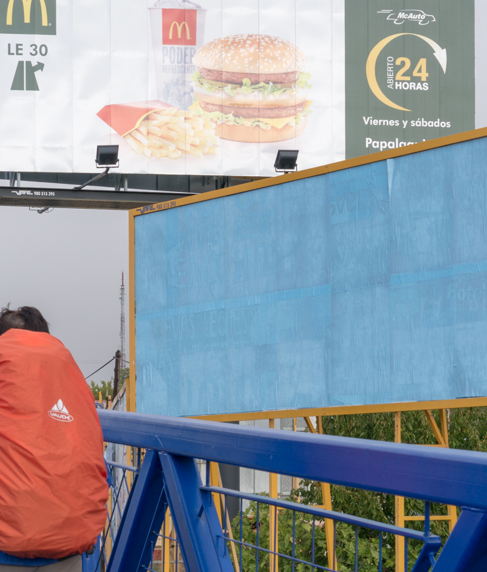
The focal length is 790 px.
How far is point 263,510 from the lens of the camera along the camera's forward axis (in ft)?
37.9

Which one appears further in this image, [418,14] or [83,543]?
[418,14]

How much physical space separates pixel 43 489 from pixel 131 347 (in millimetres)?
6959

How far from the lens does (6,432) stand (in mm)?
2456

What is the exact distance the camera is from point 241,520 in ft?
7.09

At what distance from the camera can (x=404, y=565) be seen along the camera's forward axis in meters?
1.81

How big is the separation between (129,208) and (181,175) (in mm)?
1385

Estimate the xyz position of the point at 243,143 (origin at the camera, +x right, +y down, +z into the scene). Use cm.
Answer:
(-1, -298, 1661)

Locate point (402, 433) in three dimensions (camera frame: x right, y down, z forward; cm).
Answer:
(335, 312, 1670)

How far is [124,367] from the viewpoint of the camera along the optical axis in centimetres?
3049

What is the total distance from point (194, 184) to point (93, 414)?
46.9 ft

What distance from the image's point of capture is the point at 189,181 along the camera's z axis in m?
16.7

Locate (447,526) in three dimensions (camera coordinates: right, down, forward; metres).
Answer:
(3.43, 4.05, 13.33)

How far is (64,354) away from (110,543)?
53.9 inches

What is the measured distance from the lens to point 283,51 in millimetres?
17160

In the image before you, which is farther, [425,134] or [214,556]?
[425,134]

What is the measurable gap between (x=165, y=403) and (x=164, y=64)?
9.67 meters

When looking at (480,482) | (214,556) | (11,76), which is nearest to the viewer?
(480,482)

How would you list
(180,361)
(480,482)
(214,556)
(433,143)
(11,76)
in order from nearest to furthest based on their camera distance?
(480,482)
(214,556)
(433,143)
(180,361)
(11,76)

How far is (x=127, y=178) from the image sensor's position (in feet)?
53.6

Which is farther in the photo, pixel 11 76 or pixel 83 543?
pixel 11 76

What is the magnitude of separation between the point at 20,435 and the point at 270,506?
0.83m

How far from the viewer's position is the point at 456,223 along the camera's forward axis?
7122 mm
